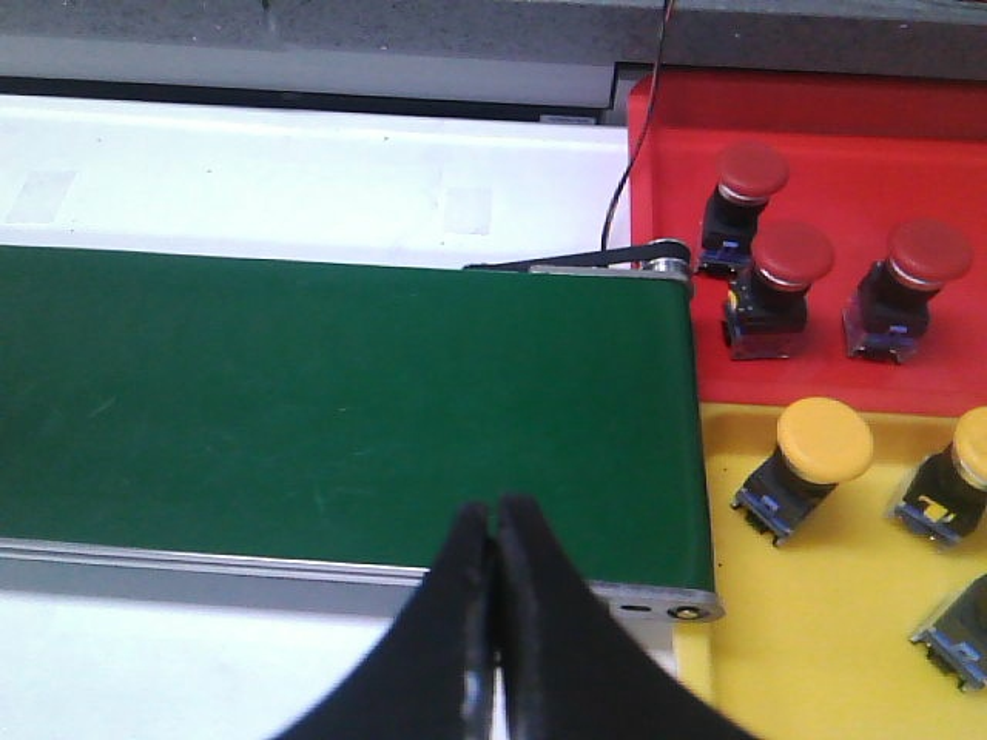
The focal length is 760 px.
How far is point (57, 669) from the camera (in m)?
0.338
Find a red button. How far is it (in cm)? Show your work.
Pixel: (751, 168)
Edge pixels: (719, 169), (787, 169)
Span in the image = 787 − 719 = 68 px
True span ≈ 3.4 cm
Distance = focal length × true span ÷ span in the image = 760 × 3.4 ÷ 68 = 38.0 cm
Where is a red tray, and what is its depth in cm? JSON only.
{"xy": [882, 153], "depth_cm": 50.7}
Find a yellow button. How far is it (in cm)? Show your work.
Pixel: (824, 438)
Edge pixels: (778, 440), (872, 440)
Span in the image = 872 − 778 = 94 px
True span ≈ 3.7 cm
Distance = focal length × true span ÷ span in the image = 760 × 3.7 ÷ 94 = 29.9 cm
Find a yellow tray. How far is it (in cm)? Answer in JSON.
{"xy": [810, 655], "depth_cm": 33.4}
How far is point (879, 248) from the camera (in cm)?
46.1
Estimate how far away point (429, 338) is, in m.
0.348
